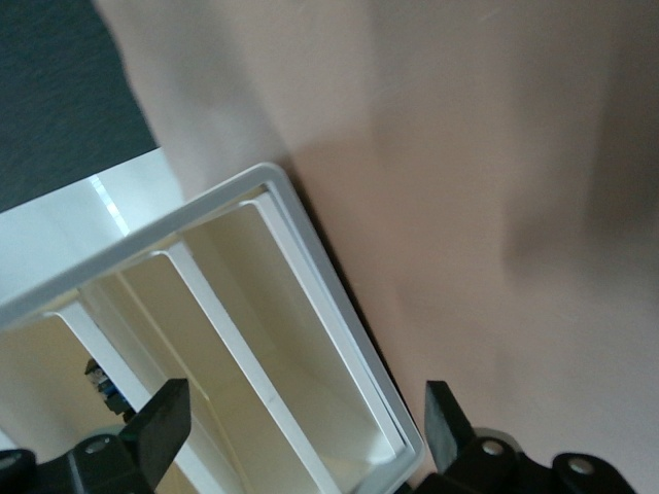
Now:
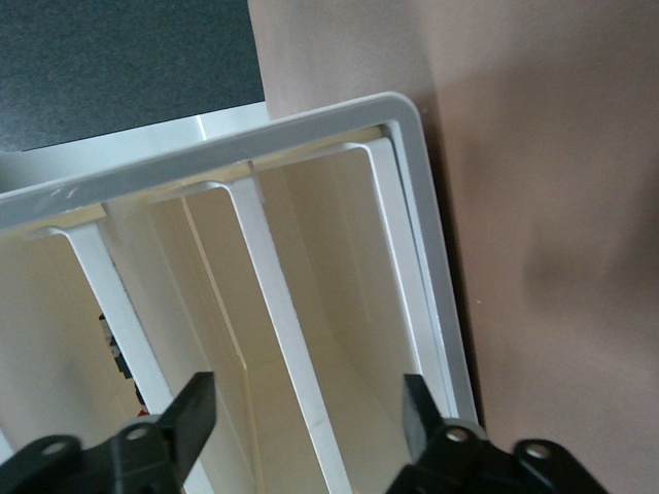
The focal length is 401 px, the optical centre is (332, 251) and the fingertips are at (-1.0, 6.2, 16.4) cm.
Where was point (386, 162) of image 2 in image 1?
[271, 208]
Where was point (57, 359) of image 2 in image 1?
[47, 412]
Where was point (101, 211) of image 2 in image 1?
[76, 292]
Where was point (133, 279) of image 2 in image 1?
[110, 333]
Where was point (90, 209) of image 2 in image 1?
[70, 293]
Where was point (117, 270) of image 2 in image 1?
[100, 329]
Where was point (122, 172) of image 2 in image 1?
[86, 263]
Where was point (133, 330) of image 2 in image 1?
[122, 369]
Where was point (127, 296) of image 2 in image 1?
[112, 346]
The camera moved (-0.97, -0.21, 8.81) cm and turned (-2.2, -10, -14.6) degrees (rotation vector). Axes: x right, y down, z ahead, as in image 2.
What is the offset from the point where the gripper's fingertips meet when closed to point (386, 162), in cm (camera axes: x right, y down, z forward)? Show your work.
Match in image 1: (271, 208)
Lens distortion: small
Corrected for the turn = (271, 208) rotated by (2.2, 10, 14.6) degrees = (355, 188)
Disparity in x = 355 - 386 = -31 px
Pixels from centre = 355 - 332 = 23 px
Depth = (focal length × move right - pixels from centre × move ahead) / disparity = (401 × (-0.97) - 23 × 8.81) / (-31) = (-388.97 - 202.63) / (-31) = -591.6 / (-31) = 19.1 cm
Right of the camera = (x - centre x) × depth / focal length = (386 - 332) × 19.1 / 401 = 2.6 cm
Down from the camera = (y - centre y) × depth / focal length = (162 - 251) × 19.1 / 401 = -4.2 cm
From the fingertips = (right, down, depth) - fingertips = (2.6, -4.2, 19.1) - (-1.0, 6.2, 16.4) = (3.6, -10.4, 2.7) cm
If I closed now, would that point be between the fingertips? no
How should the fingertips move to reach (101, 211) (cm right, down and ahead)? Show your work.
Match in image 1: (76, 292)
Lens distortion: small
Corrected for the turn = (76, 292) rotated by (2.2, 10, 14.6) degrees = (165, 222)
Disparity in x = 165 - 101 = 64 px
Pixels from centre = 165 - 332 = -167 px
Depth = (focal length × move right - pixels from centre × move ahead) / disparity = (401 × (-0.97) - (-167) × 8.81) / 64 = (-388.97 - (-1471.27)) / 64 = 1082.3 / 64 = 16.9 cm
Right of the camera ≈ -9.9 cm
Down from the camera ≈ -1.7 cm
From the fingertips = (right, down, depth) - fingertips = (-9.9, -1.7, 16.9) - (-1.0, 6.2, 16.4) = (-8.9, -7.9, 0.5) cm
If I closed now, would that point be between the fingertips? no
